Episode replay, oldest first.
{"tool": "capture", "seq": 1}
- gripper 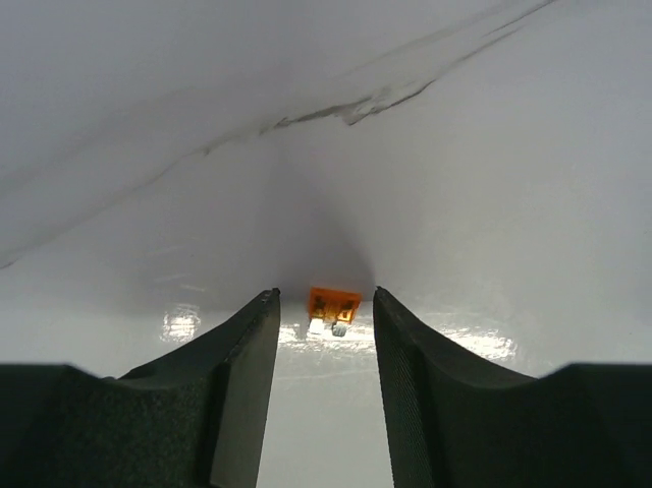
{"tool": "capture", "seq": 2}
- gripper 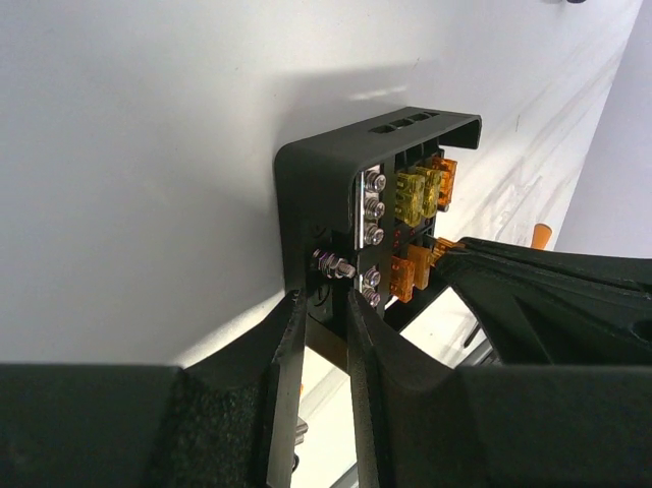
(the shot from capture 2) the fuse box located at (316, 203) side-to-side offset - 0.3 centimetres to the right.
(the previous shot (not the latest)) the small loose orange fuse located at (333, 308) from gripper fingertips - 1.2 centimetres.
